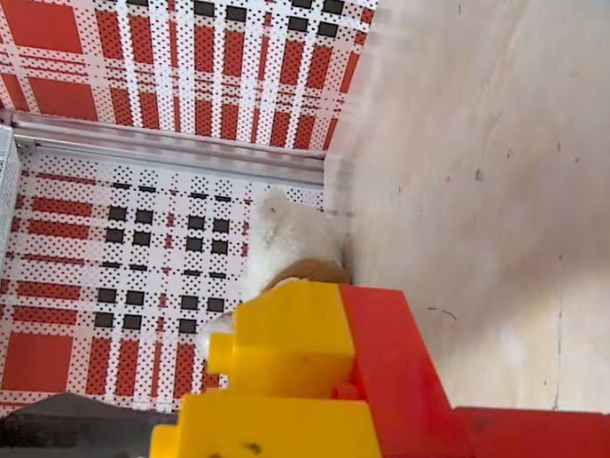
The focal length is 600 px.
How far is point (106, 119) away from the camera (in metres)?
0.859

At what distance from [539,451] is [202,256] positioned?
763 millimetres

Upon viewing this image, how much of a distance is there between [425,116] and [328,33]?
1.118 feet

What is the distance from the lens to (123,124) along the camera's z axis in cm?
86.7

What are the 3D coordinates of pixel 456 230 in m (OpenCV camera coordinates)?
(0.087, 0.002, 0.335)

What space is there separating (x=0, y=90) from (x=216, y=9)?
0.316m

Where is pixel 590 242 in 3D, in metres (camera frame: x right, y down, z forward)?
(0.103, 0.005, 0.207)

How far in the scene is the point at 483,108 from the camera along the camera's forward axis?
1.042ft

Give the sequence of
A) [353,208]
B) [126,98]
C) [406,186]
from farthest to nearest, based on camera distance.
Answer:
[126,98], [353,208], [406,186]

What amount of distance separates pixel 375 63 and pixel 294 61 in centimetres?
19.4

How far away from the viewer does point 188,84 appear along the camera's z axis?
80.2 cm

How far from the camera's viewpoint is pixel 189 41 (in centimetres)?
74.4

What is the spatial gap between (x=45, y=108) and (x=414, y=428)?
0.831m

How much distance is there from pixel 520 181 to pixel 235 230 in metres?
0.640

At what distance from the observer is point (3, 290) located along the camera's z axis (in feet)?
2.613

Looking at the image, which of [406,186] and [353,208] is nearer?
[406,186]

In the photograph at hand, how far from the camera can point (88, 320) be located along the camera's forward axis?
80.0 centimetres

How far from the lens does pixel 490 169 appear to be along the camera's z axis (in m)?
0.298

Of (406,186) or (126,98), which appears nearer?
(406,186)

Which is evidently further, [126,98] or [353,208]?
[126,98]

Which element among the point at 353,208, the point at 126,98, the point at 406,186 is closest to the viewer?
the point at 406,186

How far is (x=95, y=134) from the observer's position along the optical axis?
34.07 inches

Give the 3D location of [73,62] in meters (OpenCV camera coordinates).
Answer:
(-0.270, -0.177, 0.774)
